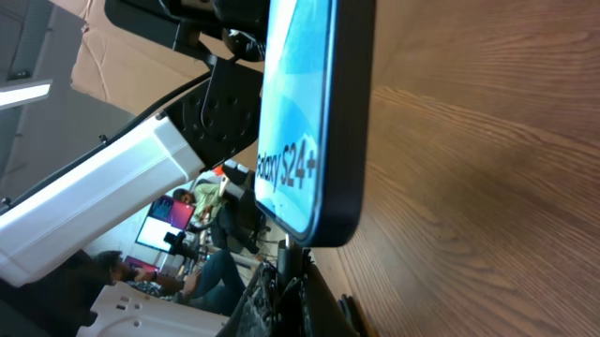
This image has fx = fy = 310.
Quick one: depth of pixel [91, 45] in mm?

Roughly 672 mm.

Roughly how much farther back than pixel [441, 268] is pixel [67, 45] in mm?

Roughly 2377 mm.

Tell me how far into the scene pixel [128, 175] sits, measured from the camera. Measure in mm.

Roughly 237 mm.

Can you tell how far pixel [511, 310] is from the camera in mm?

Roughly 301 mm.

What's the 3D distance pixel [67, 45] to pixel [91, 45] in mm?

Roughly 2802 mm.

Guess how far pixel [226, 291] is from the lens. Measure in mm.

Roughly 1705 mm.

Distance of pixel [184, 308] from the lens in mm?

Roughly 320 mm.

